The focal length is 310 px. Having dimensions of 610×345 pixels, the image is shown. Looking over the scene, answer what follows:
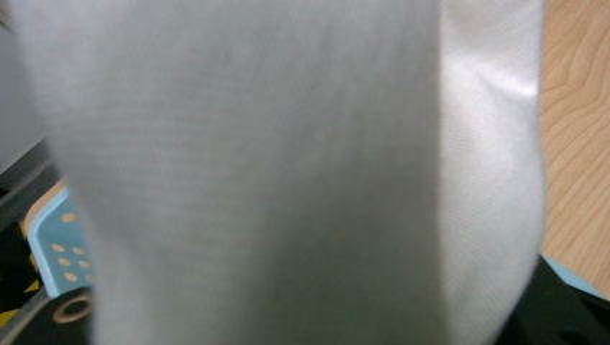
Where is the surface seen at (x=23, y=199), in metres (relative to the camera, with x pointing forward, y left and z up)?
(1.350, 1.227, -0.115)

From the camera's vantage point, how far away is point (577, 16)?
0.907 ft

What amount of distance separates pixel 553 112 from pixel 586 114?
0.021 meters

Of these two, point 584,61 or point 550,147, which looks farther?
point 584,61

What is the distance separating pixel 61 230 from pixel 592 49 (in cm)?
45.5

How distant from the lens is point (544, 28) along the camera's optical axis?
280 mm

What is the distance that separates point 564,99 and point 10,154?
1.724 meters

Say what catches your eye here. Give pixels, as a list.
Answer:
- fabric [288,166]

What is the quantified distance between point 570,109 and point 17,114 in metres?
1.606

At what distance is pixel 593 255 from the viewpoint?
203 mm

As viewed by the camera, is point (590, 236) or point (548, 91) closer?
point (590, 236)

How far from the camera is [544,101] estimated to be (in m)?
0.252

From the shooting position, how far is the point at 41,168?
1388mm

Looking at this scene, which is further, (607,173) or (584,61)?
(584,61)

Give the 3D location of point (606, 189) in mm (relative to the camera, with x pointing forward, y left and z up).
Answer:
(216, -210, -11)

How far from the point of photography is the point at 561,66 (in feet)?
0.855

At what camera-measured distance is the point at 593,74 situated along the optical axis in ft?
0.825

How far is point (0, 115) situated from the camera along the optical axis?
1.141 metres
